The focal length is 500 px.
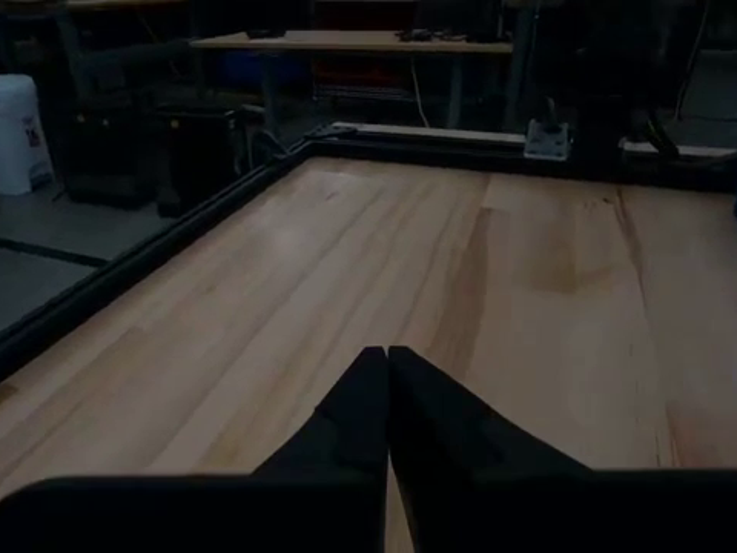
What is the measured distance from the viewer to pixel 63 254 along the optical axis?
220.6 cm

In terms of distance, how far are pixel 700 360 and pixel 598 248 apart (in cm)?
15.3

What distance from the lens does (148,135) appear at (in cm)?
246.7

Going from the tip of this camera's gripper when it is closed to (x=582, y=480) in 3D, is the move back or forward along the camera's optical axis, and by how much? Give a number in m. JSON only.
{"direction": "back", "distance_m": 0.073}

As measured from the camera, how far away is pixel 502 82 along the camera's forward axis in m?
2.79

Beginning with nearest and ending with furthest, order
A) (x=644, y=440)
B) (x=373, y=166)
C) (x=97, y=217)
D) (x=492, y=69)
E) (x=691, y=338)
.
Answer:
(x=644, y=440)
(x=691, y=338)
(x=373, y=166)
(x=97, y=217)
(x=492, y=69)

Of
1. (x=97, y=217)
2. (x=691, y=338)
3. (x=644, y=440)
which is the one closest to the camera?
(x=644, y=440)

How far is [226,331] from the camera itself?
13.84 inches

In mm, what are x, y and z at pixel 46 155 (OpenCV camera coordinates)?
(-1973, -740, 2933)

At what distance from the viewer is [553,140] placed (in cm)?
64.8

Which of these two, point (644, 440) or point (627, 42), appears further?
point (627, 42)

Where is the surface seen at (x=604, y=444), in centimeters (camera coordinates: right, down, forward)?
(12.4, 8.9, 26.6)

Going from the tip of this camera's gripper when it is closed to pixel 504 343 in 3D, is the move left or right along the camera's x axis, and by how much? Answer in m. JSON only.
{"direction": "right", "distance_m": 0.087}

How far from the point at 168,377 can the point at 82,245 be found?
7.668ft

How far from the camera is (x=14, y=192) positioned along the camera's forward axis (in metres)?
2.87

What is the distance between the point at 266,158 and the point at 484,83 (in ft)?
8.18

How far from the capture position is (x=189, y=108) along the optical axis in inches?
94.45

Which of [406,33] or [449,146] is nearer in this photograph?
[449,146]

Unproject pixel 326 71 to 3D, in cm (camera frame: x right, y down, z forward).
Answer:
(-30.8, -147.7, 358.0)

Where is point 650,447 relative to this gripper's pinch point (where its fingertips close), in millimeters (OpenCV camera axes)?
(142, 69, 154)

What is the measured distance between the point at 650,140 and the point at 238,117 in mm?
2156

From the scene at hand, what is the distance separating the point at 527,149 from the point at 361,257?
0.31 m

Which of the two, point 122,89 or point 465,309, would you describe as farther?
point 122,89

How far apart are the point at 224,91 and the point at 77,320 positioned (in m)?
3.65

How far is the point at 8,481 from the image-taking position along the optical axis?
24.0 cm

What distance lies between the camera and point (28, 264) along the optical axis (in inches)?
83.58

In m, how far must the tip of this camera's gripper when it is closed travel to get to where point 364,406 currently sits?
0.03
